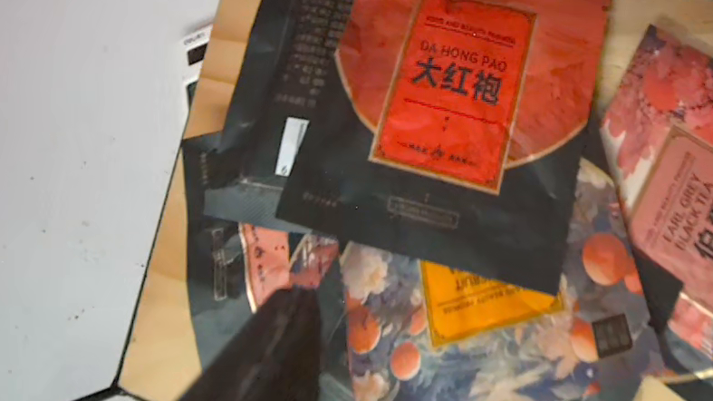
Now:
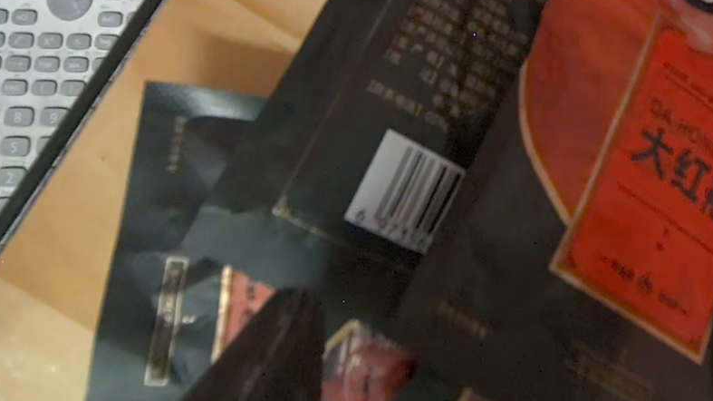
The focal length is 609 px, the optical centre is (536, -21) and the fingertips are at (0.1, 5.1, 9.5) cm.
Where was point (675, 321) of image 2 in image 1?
[467, 171]
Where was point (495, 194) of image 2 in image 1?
[329, 128]
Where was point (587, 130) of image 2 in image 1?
[381, 74]
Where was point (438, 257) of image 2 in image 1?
[300, 172]
